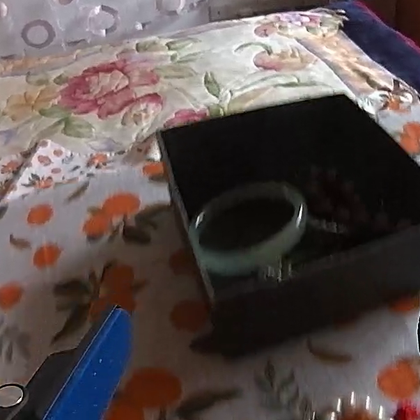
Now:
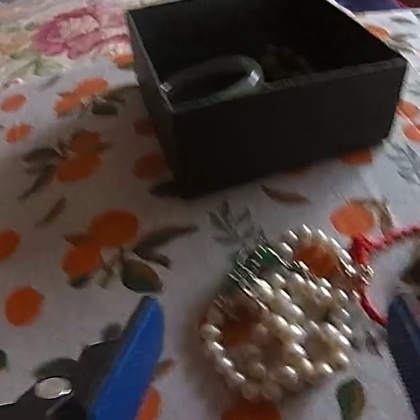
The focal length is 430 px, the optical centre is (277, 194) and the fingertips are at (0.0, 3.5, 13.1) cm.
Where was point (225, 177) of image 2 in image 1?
[269, 335]
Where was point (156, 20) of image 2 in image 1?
[189, 144]
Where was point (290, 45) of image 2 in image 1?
[335, 166]
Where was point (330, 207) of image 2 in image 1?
[376, 367]
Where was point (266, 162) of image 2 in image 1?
[312, 318]
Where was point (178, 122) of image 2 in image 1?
[221, 306]
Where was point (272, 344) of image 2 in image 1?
out of view
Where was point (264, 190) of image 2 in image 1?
[309, 348]
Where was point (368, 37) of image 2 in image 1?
out of view
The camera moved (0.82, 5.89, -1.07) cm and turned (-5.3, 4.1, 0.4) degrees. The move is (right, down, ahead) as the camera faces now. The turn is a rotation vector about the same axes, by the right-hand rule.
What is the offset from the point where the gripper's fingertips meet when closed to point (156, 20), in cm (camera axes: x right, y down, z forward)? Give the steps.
In image 1: (189, 144)
Lens distortion: too large to triangulate
Depth by eye: about 25.5 cm
Right of the camera: about -7.8 cm
Down from the camera: about -11.3 cm
From the fingertips = (right, down, depth) - fingertips = (-7.8, -11.3, 25.5) - (0.0, 3.5, 13.1) = (-7.8, -14.8, 12.4) cm
Between the fingers? no
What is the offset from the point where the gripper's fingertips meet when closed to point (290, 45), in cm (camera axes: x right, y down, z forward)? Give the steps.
In image 1: (335, 166)
Lens distortion: small
With the camera's turn undone = (335, 166) rotated by (5.3, -4.1, -0.4) degrees = (304, 126)
Parallax in y = 126 - 45 = 81 px
Pixels from centre = 126 - 194 = -68 px
Depth = (focal length * move down - pixels from centre * move ahead) / parallax = (430 * 5.89 - (-68) * (-1.07)) / 81 = (2532.7 - 72.76) / 81 = 2459.94 / 81 = 30.4 cm
Right of the camera: about 1.0 cm
Down from the camera: about -11.0 cm
From the fingertips = (right, down, depth) - fingertips = (1.0, -11.0, 30.4) - (0.0, 3.5, 13.1) = (1.0, -14.5, 17.3) cm
Between the fingers? no
